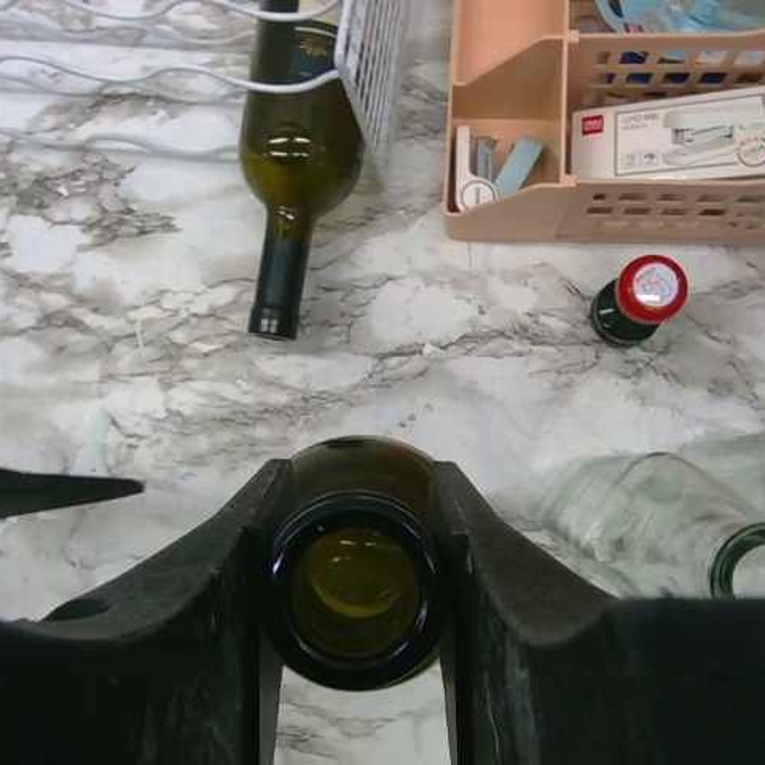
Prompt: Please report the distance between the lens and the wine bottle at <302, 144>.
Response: The range from the camera to the wine bottle at <302, 144> is 0.388 m.

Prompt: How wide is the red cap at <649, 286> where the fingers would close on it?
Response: The red cap at <649, 286> is approximately 0.034 m in width.

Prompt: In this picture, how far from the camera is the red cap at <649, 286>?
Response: The picture puts the red cap at <649, 286> at a depth of 0.354 m.

